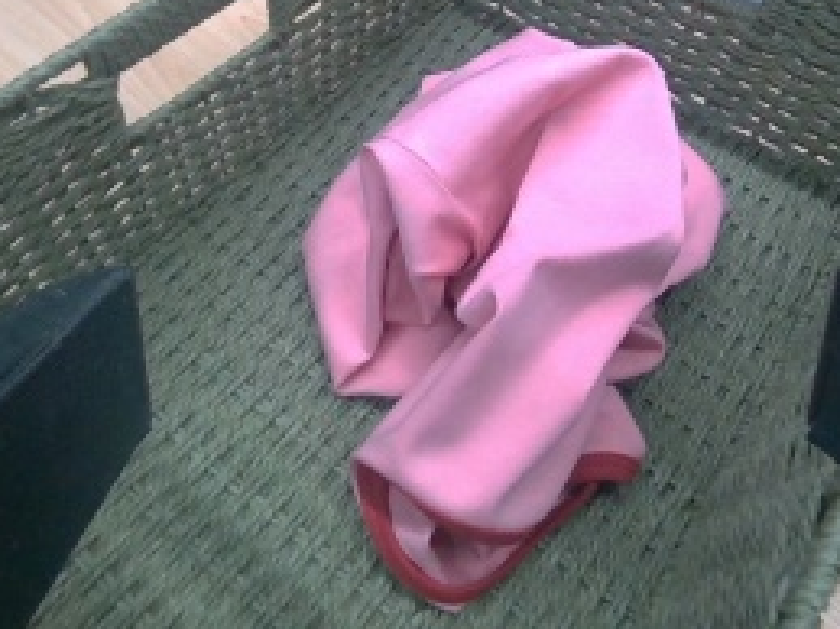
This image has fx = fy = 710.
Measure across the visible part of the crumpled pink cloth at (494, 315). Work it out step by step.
Real span ≈ 18.2 cm
Edges: (338, 394), (721, 202)
Apparent span = √((721 - 338)² + (394 - 202)²) = 428 px
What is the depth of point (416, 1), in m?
0.395
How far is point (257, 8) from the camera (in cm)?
42.9
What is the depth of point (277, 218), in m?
0.335
